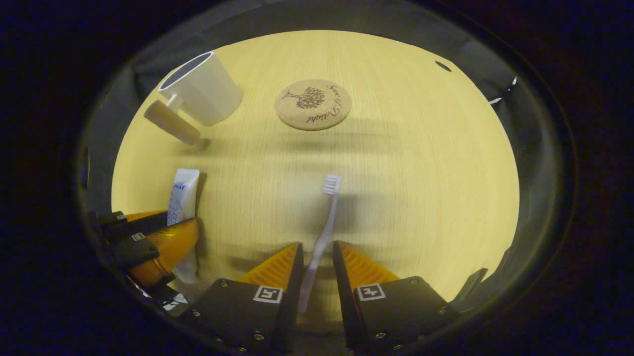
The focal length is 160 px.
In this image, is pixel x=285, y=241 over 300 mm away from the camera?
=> no
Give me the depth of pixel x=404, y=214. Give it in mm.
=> roughly 151 mm
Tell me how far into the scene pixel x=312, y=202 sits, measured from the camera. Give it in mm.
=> roughly 156 mm
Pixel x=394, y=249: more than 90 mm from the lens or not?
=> yes
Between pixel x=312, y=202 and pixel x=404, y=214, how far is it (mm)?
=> roughly 101 mm
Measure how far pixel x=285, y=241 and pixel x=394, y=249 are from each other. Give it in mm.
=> roughly 117 mm
